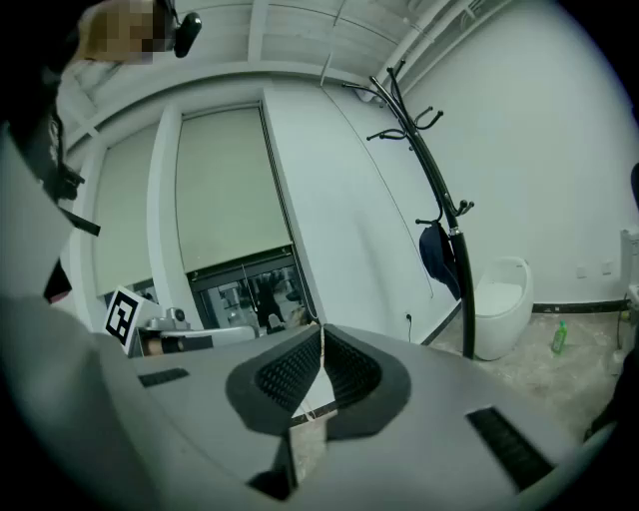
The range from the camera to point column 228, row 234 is 929 mm.
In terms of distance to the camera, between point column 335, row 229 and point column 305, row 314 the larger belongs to point column 305, row 314.
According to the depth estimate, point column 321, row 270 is 869 mm from the camera.
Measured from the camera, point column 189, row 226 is 847 mm away.
